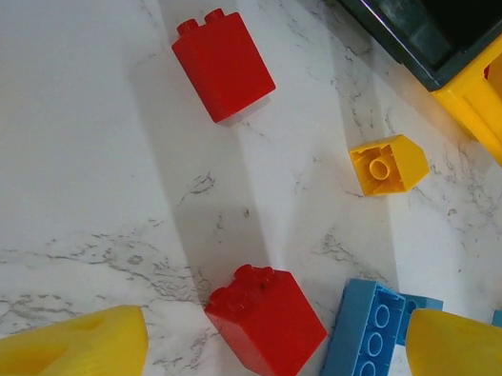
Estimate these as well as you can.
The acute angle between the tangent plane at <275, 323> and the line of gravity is 89 deg.
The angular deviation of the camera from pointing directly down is 34 deg.
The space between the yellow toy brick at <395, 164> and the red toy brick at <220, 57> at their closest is 7.1 centimeters.
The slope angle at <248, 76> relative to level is 1 deg.
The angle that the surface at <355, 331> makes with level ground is 90 deg.
